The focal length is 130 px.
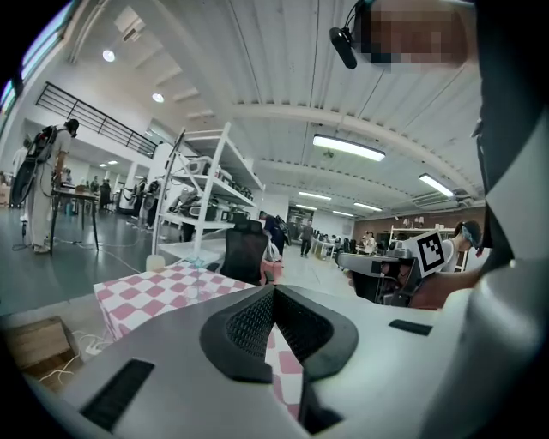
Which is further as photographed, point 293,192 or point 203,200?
point 293,192

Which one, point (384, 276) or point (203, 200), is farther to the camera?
point (203, 200)

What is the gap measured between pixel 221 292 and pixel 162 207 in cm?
116.1

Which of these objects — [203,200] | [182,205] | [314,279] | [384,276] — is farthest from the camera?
[314,279]

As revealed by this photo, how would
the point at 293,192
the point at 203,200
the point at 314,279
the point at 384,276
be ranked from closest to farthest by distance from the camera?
the point at 384,276
the point at 203,200
the point at 314,279
the point at 293,192

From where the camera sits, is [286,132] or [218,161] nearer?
[218,161]

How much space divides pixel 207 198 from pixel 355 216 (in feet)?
17.019

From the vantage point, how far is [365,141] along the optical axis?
173.2 cm

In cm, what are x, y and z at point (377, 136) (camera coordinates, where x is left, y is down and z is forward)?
(-152.1, -123.8, 140.6)

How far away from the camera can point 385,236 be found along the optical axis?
4.184 meters

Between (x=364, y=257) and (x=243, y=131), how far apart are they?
2.920 meters

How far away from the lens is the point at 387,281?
17.4cm

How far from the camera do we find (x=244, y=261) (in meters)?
1.458

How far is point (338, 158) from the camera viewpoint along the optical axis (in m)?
2.550

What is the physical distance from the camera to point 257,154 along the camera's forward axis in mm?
3200

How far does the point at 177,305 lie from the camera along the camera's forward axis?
0.385 m

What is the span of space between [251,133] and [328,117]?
1.549m

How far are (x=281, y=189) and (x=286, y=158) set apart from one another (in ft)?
5.991

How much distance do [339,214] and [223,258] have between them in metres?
4.532

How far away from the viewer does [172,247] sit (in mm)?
1232

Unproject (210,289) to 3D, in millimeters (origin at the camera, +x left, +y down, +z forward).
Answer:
(322, 352, 577)

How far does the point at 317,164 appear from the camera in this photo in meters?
3.053

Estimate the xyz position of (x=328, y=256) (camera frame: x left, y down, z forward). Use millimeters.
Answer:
(-2332, 1538, 5122)
